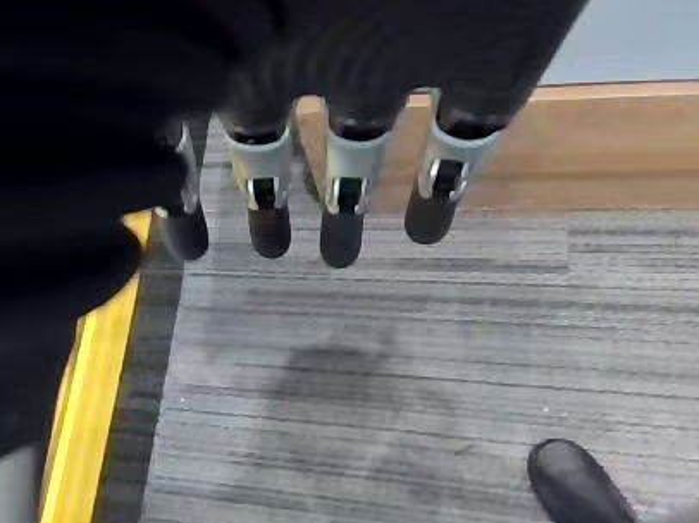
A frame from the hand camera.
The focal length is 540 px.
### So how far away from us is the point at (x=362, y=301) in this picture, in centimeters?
around 67.4 cm

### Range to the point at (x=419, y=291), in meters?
around 0.671 m

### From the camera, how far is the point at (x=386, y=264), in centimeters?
around 68.7 cm

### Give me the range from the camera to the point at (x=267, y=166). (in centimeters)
around 17.3 cm

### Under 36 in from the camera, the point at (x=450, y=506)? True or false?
true

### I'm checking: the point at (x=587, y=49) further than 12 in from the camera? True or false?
true

